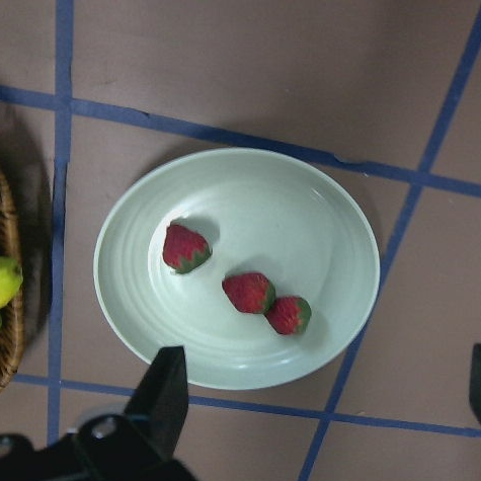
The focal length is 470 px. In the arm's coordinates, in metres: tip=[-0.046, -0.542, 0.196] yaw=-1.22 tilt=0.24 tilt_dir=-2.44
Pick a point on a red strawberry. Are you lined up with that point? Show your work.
Red strawberry: at (250, 293)
Spot straight below the gripper: (292, 189)
Offset right in the picture ≈ -0.032 m
Offset up in the picture ≈ -0.070 m
Picture right, in the arm's axes = (cos(yaw), sin(yaw)) = (cos(-1.22), sin(-1.22)) = (0.344, -0.939)
Picture up, in the arm's axes = (-sin(yaw), cos(yaw)) = (0.939, 0.344)
Move = offset right × picture right + offset up × picture up = -0.032 × (0.344, -0.939) + (-0.070) × (0.939, 0.344) = (-0.077, 0.006) m
Goal = tip + move = (-0.046, -0.542) + (-0.077, 0.006) = (-0.123, -0.536) m
Length of the move = √((-0.077)² + 0.006²) = 0.077 m
Lined up (within 0.02 m)? 0.077 ≥ 0.02, so no
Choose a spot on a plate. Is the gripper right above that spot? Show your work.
Plate: at (272, 217)
Spot straight below the gripper: (292, 189)
Offset right in the picture ≈ -0.014 m
Offset up in the picture ≈ -0.021 m
Picture right, in the arm's axes = (cos(yaw), sin(yaw)) = (cos(-1.22), sin(-1.22)) = (0.344, -0.939)
Picture up, in the arm's axes = (-sin(yaw), cos(yaw)) = (0.939, 0.344)
Move = offset right × picture right + offset up × picture up = -0.014 × (0.344, -0.939) + (-0.021) × (0.939, 0.344) = (-0.025, 0.006) m
Goal = tip + move = (-0.046, -0.542) + (-0.025, 0.006) = (-0.071, -0.536) m
Length of the move = √((-0.025)² + 0.006²) = 0.026 m
Lined up (within 0.02 m)? 0.026 ≥ 0.02, so no
